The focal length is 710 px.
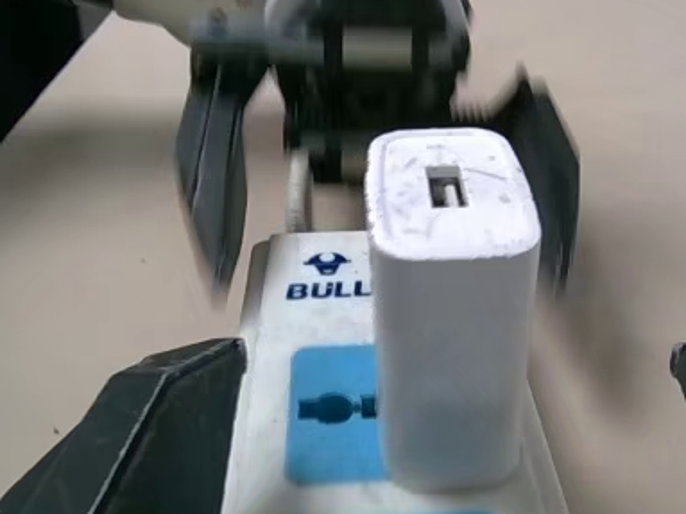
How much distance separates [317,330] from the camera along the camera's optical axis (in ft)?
0.44

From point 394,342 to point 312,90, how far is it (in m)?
0.12

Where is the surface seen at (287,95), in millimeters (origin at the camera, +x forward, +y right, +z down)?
(196, -15, -43)

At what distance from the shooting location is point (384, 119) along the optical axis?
0.20 metres

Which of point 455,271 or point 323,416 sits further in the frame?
point 323,416

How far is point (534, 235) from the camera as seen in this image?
0.278ft

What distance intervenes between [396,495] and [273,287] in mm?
59

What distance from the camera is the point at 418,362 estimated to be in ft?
0.30

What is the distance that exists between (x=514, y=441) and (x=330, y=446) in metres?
0.03

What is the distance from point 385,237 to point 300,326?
2.12 inches

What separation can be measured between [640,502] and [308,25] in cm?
13.7

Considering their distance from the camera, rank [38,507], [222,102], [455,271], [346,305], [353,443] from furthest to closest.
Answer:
[222,102]
[346,305]
[353,443]
[455,271]
[38,507]

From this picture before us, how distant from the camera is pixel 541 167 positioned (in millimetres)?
166

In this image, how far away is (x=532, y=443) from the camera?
10.7cm

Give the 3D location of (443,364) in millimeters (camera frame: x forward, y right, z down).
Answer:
(90, 13, 14)

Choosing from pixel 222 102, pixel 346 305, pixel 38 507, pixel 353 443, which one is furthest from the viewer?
pixel 222 102

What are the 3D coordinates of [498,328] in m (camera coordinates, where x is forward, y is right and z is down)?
(0.087, 0.020, 0.009)

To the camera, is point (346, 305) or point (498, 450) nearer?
point (498, 450)

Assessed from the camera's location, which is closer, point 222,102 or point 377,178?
point 377,178

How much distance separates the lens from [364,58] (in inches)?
7.30

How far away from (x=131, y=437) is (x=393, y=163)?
5.4 centimetres

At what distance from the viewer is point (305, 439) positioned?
0.361 feet

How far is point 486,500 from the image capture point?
0.324 feet
